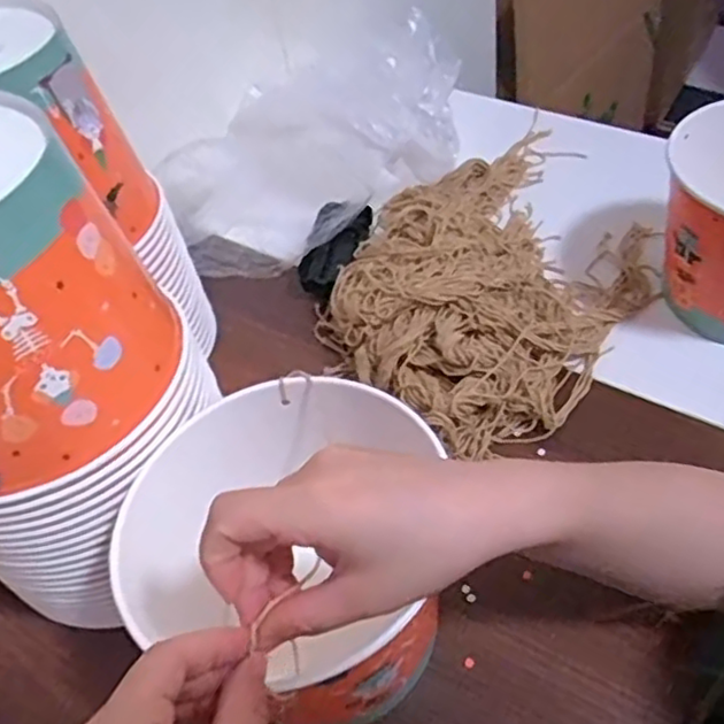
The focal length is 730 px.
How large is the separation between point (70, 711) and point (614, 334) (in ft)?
1.497

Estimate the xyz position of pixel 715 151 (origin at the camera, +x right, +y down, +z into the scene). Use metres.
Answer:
(0.300, -0.179, 0.580)

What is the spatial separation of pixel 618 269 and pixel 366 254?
0.230m

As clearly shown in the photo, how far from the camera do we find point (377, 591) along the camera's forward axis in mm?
278

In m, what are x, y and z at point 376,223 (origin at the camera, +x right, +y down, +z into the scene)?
(0.016, -0.138, 0.717)

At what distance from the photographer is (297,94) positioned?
0.708 meters

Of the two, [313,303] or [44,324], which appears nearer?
[44,324]

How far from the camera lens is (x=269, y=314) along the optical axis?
653mm

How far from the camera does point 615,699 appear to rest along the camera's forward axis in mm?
406

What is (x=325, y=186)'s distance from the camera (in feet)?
2.329

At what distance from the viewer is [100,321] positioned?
355 millimetres

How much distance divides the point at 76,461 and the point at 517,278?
1.218 feet

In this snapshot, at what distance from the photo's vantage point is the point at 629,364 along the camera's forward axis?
0.561 m

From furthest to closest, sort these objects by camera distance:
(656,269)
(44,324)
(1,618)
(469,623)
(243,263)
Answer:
(243,263), (656,269), (1,618), (469,623), (44,324)

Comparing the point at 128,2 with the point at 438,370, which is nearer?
the point at 438,370

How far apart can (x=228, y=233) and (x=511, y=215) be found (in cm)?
28.6

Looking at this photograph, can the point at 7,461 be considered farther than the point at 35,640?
No

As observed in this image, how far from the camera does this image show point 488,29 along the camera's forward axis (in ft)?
3.795

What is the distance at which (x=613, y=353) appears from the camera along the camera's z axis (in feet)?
1.868

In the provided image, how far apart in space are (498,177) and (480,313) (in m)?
0.244

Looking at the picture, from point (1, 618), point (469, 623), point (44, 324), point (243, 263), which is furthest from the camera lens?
point (243, 263)

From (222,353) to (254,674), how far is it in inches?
14.69

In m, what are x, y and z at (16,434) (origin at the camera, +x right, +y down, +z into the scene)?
(-0.155, 0.032, 0.350)
